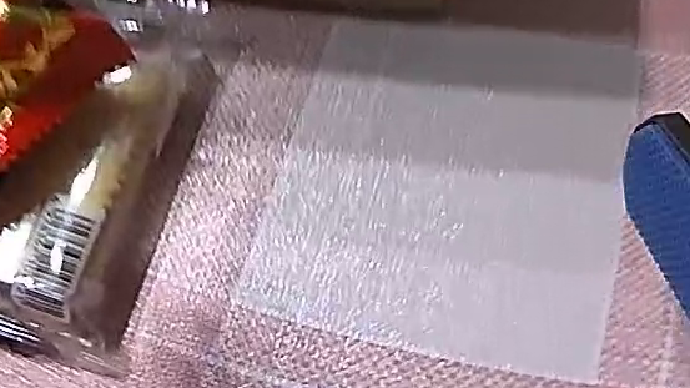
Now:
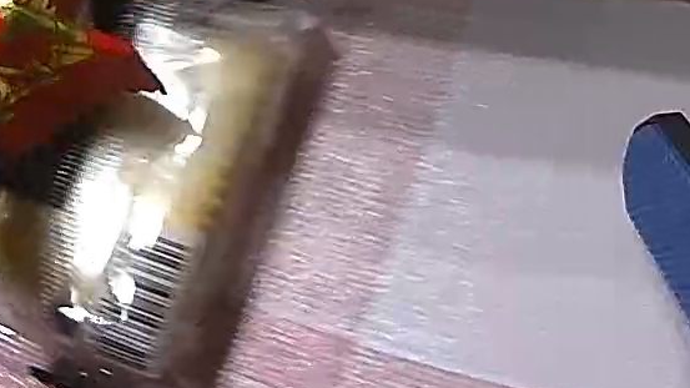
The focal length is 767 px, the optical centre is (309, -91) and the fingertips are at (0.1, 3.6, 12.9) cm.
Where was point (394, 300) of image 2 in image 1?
[262, 269]
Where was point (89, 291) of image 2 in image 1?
[18, 258]
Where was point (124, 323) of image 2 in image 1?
[45, 280]
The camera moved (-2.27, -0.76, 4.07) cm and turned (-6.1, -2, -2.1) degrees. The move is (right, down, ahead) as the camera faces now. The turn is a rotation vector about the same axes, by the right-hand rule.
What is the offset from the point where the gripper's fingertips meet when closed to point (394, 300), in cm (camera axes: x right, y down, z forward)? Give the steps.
Match in image 1: (262, 269)
Lens distortion: large, but it has little effect on this depth
Without the rotation = (262, 269) rotated by (6.1, 2, 2.1) degrees = (279, 172)
Disparity in y = 172 − 300 = -128 px
Pixels from centre = 172 − (-91) = 263 px
Depth = (focal length × move down − pixels from centre × move ahead) ÷ disparity = (767 × (-0.76) − 263 × 4.07) ÷ (-128) = (-582.92 − 1070.41) ÷ (-128) = -1653.33 ÷ (-128) = 12.9 cm
Right of the camera ≈ 1.6 cm
Down from the camera ≈ 7.3 cm
From the fingertips = (right, down, depth) − fingertips = (1.6, 7.3, 12.9) − (0.1, 3.6, 12.9) = (1.5, 3.7, 0.0) cm
Between the fingers? no
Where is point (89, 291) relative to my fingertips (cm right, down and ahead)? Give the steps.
Match in image 1: (18, 258)
Lens distortion: large, but it has little effect on this depth
Without the rotation = (18, 258) rotated by (6.1, 2, 2.1) degrees = (49, 150)
Disparity in y = 150 − 291 = -141 px
Pixels from centre = 150 − (-91) = 241 px
Depth = (focal length × move down − pixels from centre × move ahead) ÷ disparity = (767 × (-0.76) − 241 × 4.07) ÷ (-141) = (-582.92 − 980.87) ÷ (-141) = -1563.79 ÷ (-141) = 11.1 cm
Right of the camera ≈ -3.6 cm
Down from the camera ≈ 6.3 cm
From the fingertips = (right, down, depth) − fingertips = (-3.6, 6.3, 11.1) − (0.1, 3.6, 12.9) = (-3.7, 2.7, -1.8) cm
Between the fingers? no
